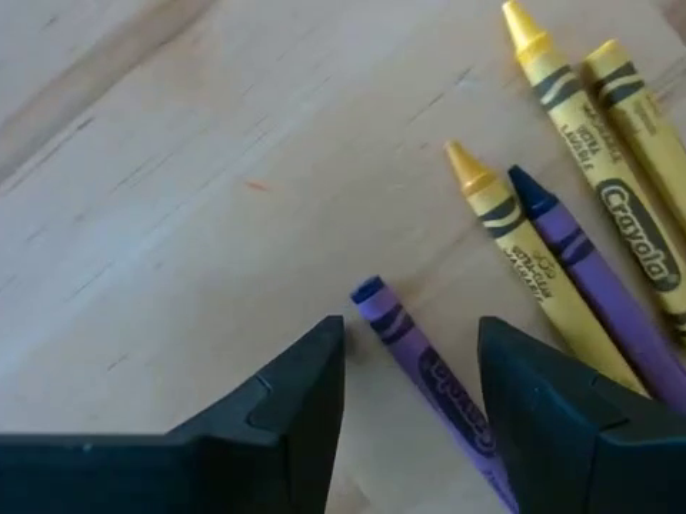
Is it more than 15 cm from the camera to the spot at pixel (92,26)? No.
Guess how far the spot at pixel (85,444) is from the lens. Approximately 3.5 cm.
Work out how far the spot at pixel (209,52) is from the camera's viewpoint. Approximately 10.2 cm.
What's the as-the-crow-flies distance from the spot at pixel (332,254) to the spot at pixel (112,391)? Approximately 5.9 cm.
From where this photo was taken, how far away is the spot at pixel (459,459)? Approximately 10.5 cm.
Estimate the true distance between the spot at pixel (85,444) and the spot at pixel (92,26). Approximately 9.9 cm.
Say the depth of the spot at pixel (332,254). Approximately 10.3 cm.
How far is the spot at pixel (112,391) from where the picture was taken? Approximately 10.8 cm.
